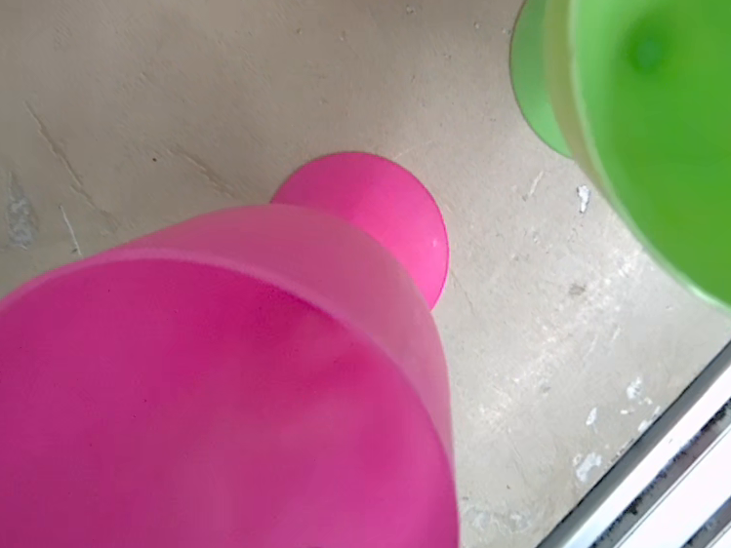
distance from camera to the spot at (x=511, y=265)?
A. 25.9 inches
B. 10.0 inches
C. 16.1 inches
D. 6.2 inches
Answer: B
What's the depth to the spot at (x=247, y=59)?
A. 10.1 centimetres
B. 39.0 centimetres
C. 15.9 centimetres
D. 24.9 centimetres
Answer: D
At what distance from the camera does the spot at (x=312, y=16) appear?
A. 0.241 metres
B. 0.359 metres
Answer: A
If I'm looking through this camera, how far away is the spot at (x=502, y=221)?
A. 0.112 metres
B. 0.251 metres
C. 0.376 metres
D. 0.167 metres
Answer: B
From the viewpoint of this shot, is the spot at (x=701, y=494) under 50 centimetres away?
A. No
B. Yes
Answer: B
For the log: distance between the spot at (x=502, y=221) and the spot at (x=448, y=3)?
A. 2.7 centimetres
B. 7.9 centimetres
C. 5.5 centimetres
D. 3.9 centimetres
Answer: B
